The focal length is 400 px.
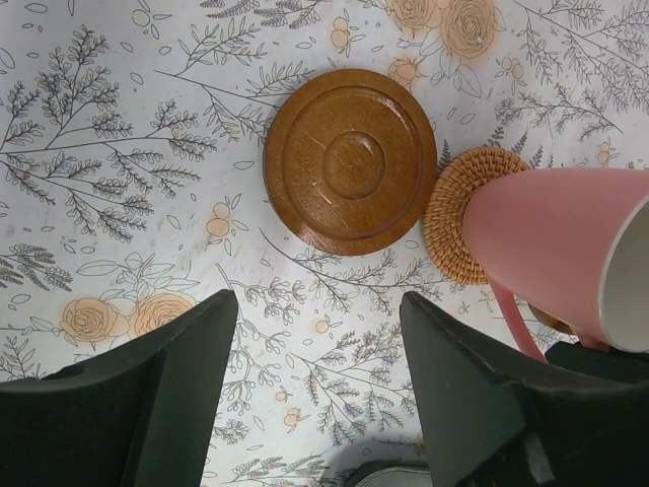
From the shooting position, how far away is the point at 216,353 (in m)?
0.123

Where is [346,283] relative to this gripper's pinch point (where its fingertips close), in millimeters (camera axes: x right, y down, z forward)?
(17, 4, 111)

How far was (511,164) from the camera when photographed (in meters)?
0.271

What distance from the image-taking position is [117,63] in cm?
19.8

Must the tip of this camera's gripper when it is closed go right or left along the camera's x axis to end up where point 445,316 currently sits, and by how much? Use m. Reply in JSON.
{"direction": "right", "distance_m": 0.039}

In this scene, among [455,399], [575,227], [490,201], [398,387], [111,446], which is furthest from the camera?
[398,387]

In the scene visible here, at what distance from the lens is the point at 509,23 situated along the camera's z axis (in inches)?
10.12

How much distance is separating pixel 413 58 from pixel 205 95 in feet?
0.420

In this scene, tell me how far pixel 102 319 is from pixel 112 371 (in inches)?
6.70

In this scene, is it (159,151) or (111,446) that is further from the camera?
(159,151)

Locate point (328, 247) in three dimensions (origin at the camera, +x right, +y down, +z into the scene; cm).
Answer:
(0.1, -0.1, 24.0)

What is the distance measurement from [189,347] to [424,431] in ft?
0.245

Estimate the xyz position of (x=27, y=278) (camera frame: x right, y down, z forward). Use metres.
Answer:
(-0.157, 0.016, 0.205)

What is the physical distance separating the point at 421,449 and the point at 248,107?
0.919ft

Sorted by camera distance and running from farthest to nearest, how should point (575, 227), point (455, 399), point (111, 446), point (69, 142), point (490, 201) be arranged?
1. point (490, 201)
2. point (69, 142)
3. point (575, 227)
4. point (455, 399)
5. point (111, 446)

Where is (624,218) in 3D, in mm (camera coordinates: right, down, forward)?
(117, -12, 154)

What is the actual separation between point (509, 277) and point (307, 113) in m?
0.144

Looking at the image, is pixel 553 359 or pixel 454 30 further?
pixel 454 30

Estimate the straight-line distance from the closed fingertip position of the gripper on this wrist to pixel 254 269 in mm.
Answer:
100

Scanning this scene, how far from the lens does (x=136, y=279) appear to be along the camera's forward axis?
0.221 metres

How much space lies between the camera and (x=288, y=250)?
0.800 feet

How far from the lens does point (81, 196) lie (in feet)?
0.672

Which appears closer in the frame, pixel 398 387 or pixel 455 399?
pixel 455 399

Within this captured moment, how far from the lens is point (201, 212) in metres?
0.224

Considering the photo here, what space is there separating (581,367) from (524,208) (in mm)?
81

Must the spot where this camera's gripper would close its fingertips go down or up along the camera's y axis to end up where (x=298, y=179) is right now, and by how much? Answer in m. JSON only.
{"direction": "up", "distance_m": 0.059}

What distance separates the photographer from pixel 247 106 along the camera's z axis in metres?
0.220
